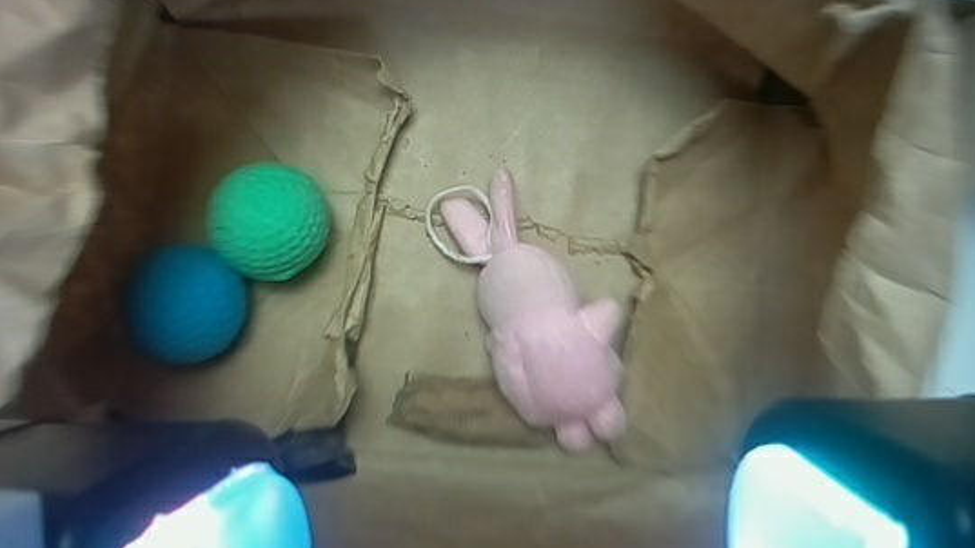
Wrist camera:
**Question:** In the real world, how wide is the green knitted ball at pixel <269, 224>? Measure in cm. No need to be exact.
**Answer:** 4cm, roughly.

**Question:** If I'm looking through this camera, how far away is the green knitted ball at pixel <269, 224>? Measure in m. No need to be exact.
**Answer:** Its depth is about 0.19m.

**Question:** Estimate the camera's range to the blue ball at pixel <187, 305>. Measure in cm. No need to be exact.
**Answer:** Approximately 19cm.

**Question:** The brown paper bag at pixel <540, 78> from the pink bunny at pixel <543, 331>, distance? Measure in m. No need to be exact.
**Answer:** They're about 0.10m apart.

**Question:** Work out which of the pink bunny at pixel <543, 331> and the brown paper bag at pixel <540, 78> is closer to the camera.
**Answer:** Going with the pink bunny.

